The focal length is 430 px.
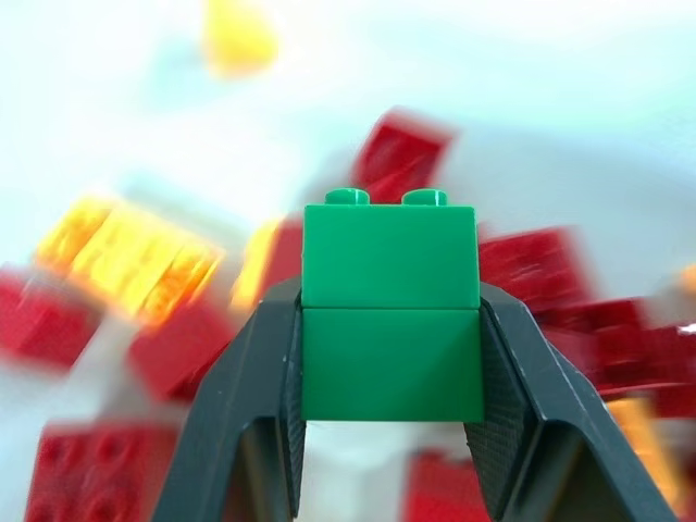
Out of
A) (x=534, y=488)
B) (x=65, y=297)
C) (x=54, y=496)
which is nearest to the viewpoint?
(x=534, y=488)

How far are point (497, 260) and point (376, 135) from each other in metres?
0.074

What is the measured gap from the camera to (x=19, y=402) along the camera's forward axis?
14.4 centimetres

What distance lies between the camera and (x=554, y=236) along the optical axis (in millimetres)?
146

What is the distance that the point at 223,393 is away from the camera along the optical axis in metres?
0.062

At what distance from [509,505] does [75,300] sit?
0.513 ft

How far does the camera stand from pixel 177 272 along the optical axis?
5.95 inches

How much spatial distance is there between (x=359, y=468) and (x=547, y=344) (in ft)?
0.281

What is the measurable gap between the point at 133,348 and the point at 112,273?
0.102ft

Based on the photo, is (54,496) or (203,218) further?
(203,218)

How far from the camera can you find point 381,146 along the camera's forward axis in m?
0.176

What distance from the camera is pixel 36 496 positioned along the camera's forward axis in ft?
0.374

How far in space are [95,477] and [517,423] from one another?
0.111 m

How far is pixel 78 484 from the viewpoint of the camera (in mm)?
113

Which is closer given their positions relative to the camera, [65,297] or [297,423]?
[297,423]

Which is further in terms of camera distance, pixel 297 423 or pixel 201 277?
pixel 201 277

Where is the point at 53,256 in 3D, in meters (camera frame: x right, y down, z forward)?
(-0.109, -0.002, 0.157)

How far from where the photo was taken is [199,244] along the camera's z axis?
6.69 inches

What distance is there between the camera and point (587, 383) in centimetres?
6.3

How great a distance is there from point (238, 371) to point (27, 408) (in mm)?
126

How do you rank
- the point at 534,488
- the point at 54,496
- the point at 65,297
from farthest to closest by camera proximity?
1. the point at 65,297
2. the point at 54,496
3. the point at 534,488

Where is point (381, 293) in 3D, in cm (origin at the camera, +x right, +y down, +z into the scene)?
(0.6, 0.6, 7.8)

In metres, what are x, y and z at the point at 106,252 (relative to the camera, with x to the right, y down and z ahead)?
(-0.088, -0.004, 0.155)
